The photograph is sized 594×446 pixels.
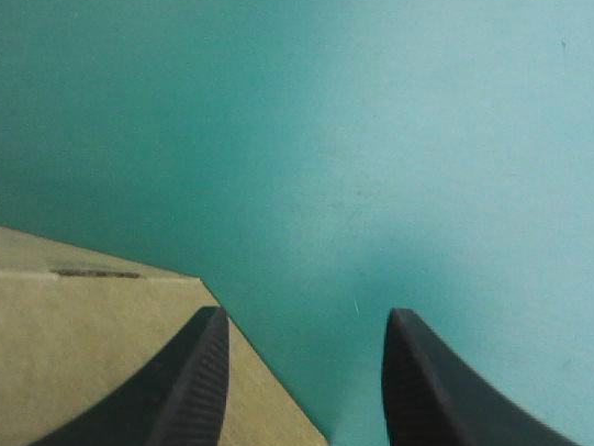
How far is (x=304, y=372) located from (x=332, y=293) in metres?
0.04

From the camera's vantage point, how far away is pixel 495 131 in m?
0.26

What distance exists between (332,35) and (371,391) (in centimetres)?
17.7

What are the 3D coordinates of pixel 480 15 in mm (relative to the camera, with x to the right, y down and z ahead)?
(89, -100, 261)

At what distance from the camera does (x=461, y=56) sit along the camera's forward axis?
261 mm

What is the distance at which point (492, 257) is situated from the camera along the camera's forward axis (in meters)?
0.26

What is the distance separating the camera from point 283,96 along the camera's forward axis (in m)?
0.28

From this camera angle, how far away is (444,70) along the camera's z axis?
26.3cm

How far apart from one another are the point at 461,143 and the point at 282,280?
110 mm

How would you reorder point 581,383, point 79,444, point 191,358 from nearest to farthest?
1. point 79,444
2. point 191,358
3. point 581,383

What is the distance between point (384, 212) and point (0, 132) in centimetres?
21.9

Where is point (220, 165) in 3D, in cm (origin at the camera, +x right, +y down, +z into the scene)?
(-4.0, -3.0, 28.2)

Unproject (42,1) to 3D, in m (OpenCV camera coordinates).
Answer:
(-0.145, -0.126, 0.308)

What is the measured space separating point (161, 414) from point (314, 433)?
19.5 centimetres

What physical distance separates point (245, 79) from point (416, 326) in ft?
0.67

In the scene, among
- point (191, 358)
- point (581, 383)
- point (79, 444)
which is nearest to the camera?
point (79, 444)

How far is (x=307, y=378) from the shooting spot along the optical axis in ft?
0.88

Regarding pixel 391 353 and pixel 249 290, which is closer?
pixel 391 353

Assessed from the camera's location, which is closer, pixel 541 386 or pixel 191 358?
pixel 191 358

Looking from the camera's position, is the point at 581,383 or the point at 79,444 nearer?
the point at 79,444

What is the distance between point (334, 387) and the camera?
265 mm

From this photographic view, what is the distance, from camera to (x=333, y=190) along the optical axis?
268 millimetres

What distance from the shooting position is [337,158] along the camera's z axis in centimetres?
26.9
